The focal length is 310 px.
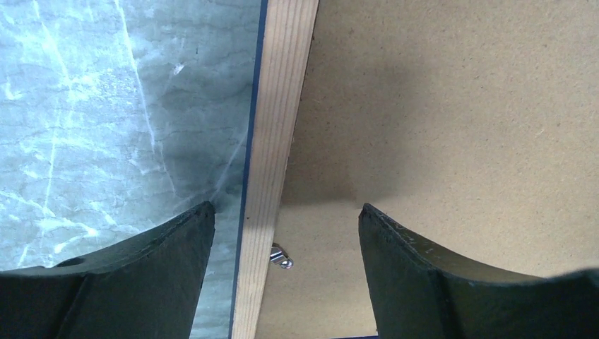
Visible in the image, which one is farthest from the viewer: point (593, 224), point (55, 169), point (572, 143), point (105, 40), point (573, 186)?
point (593, 224)

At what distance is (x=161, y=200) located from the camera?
0.469ft

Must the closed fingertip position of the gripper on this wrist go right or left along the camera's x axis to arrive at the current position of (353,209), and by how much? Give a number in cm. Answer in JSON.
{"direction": "right", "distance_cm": 3.5}

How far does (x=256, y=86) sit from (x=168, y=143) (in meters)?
0.047

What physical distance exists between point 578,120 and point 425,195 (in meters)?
0.082

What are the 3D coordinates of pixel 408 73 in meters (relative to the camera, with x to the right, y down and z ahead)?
(0.043, -0.039, 0.119)

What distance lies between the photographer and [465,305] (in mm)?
54

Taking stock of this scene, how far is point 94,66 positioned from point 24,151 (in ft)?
0.154

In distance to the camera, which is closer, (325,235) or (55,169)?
(55,169)

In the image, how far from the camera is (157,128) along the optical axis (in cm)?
12.2

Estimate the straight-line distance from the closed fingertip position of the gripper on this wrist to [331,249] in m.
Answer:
0.045

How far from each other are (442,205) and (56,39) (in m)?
0.184

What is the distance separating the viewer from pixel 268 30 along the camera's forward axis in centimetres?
9.5

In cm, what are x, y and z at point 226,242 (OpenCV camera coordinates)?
(-4.0, 3.9, 16.8)

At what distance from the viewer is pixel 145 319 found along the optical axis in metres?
0.082

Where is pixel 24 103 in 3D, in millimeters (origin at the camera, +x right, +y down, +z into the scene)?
(-97, -24, 107)

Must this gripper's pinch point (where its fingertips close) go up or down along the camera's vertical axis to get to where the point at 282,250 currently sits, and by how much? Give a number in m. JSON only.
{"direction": "down", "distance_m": 0.026}

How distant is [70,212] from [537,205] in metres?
0.253

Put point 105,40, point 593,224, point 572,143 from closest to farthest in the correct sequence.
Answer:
point 105,40 → point 572,143 → point 593,224

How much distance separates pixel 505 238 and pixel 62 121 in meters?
0.247

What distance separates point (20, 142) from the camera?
11.4 cm

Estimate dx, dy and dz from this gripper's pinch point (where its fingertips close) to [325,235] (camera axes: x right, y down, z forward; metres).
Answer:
(0.021, 0.018, 0.018)

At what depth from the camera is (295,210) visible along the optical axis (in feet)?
0.500

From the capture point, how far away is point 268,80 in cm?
10.4

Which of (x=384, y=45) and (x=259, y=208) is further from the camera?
(x=259, y=208)

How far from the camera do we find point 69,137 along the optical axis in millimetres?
117

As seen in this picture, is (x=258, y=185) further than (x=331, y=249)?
No
